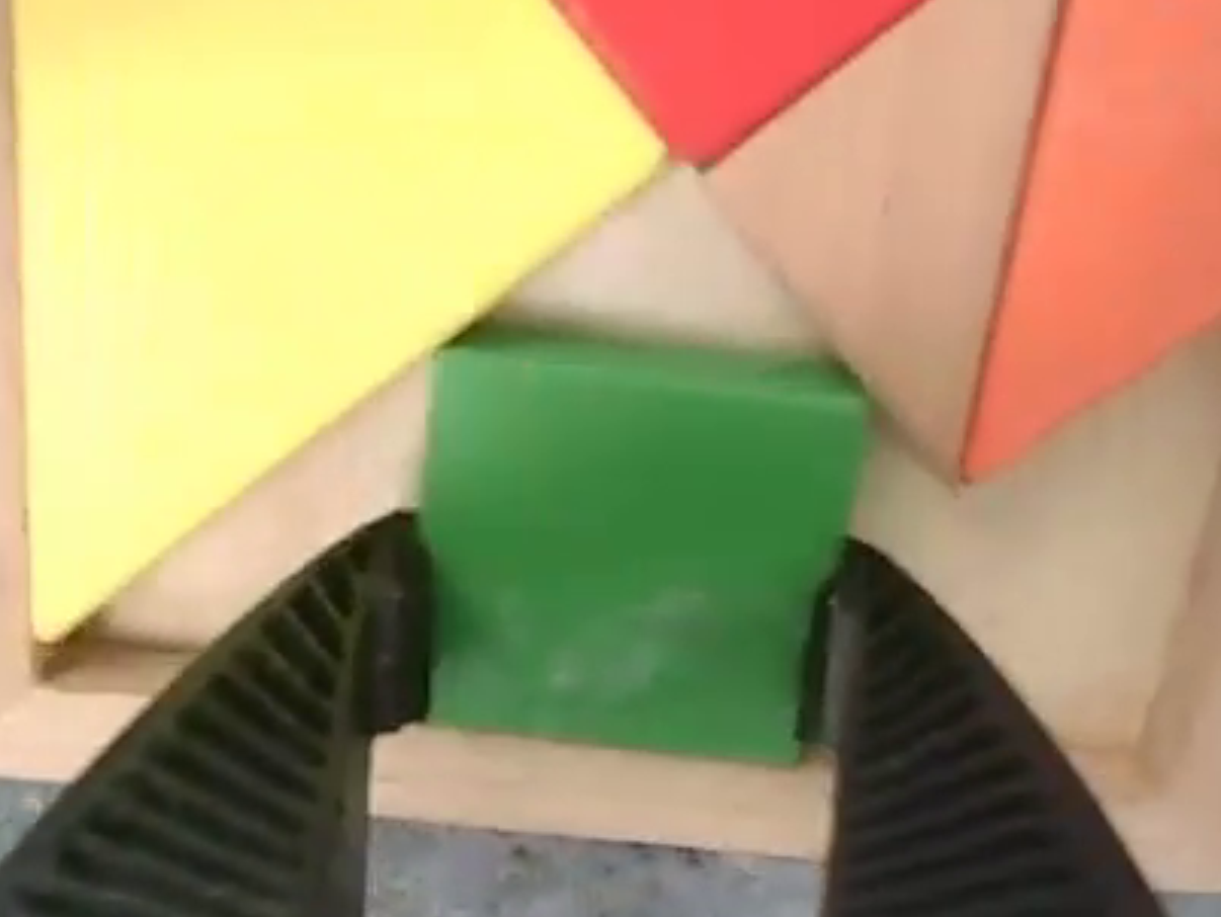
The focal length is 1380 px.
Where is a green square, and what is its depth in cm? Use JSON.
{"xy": [621, 526], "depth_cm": 13.0}
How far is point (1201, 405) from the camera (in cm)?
13.7
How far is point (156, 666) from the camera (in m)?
0.145
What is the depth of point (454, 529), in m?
0.130
